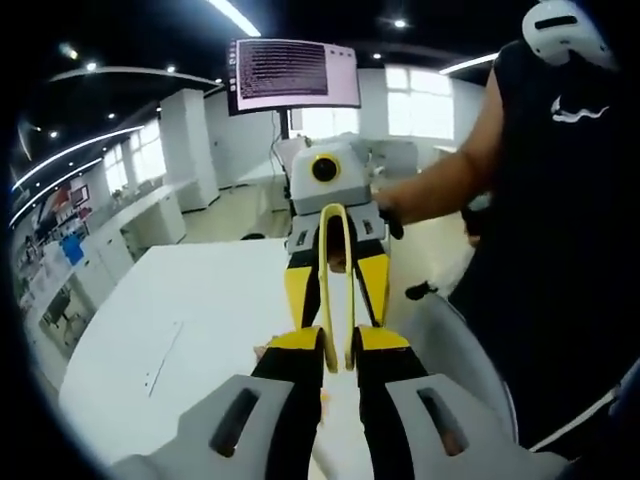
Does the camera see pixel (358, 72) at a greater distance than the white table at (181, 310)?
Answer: yes
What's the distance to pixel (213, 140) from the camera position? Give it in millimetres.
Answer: 3998 mm
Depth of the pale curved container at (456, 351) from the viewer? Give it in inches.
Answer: 10.4 in
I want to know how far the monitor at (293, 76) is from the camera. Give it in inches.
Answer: 25.9 in
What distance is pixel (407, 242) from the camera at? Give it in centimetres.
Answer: 222.0 cm
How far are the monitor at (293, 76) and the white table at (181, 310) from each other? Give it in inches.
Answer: 37.6 in
